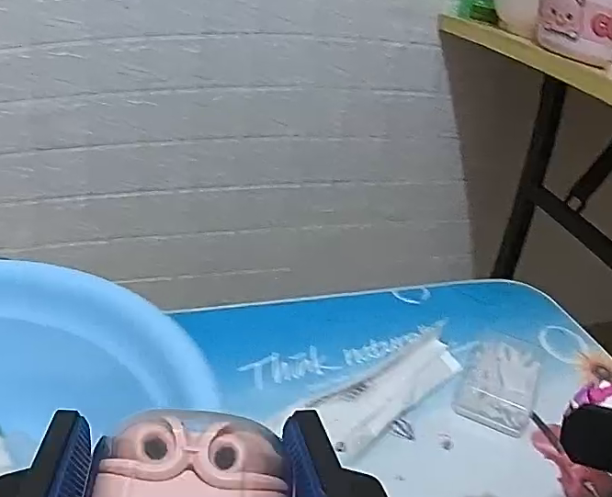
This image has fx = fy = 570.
camera proximity the surface at (509,28) vs the surface at (196,352):
The surface at (196,352).
camera depth of the surface at (243,445):
4 inches.
nearer to lens (the surface at (454,16) / the surface at (561,301)):
The surface at (454,16).
